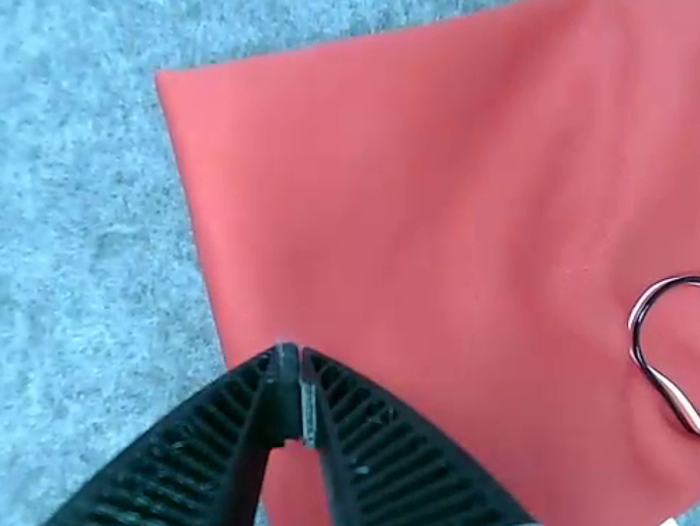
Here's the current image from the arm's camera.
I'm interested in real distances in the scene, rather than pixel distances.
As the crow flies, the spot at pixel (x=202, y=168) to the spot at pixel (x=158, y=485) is 8 centimeters.
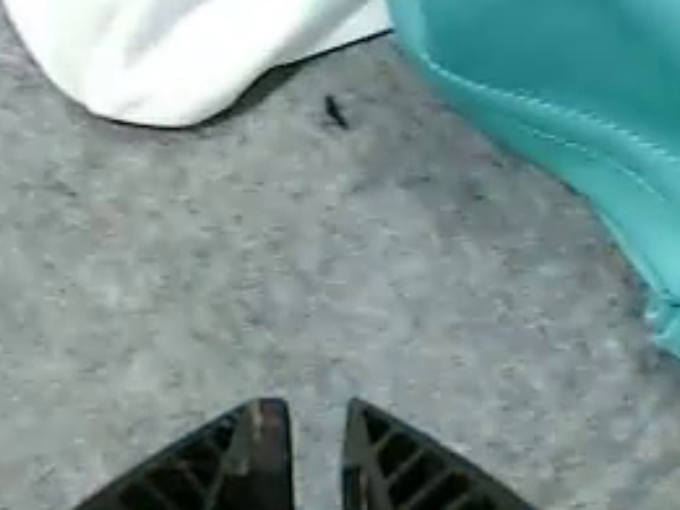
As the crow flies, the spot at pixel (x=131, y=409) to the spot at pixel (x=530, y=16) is 10 centimeters.
